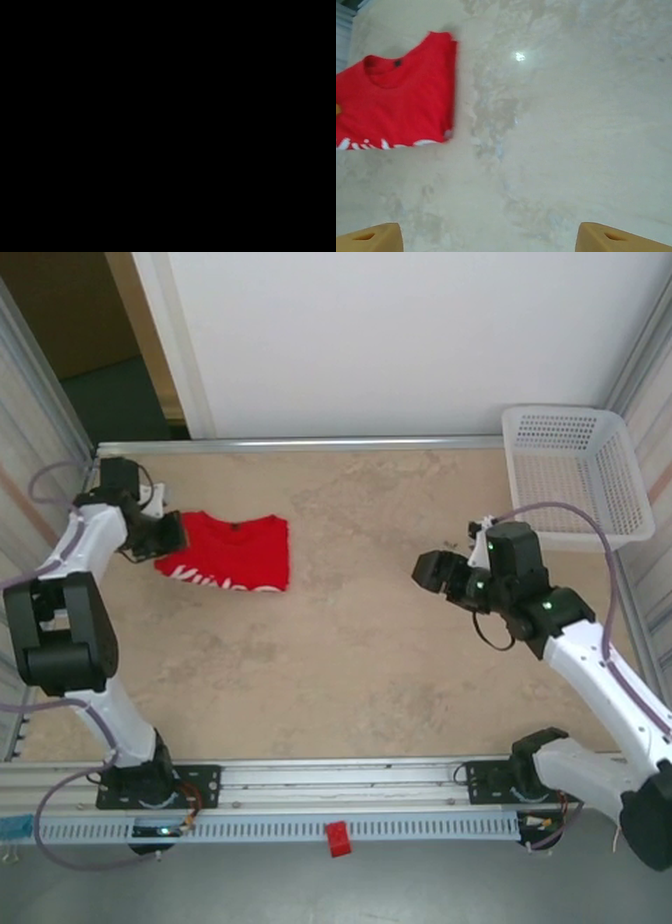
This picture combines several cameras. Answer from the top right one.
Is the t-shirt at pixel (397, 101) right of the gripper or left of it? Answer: left
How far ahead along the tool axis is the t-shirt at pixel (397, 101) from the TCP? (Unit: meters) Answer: 0.347 m
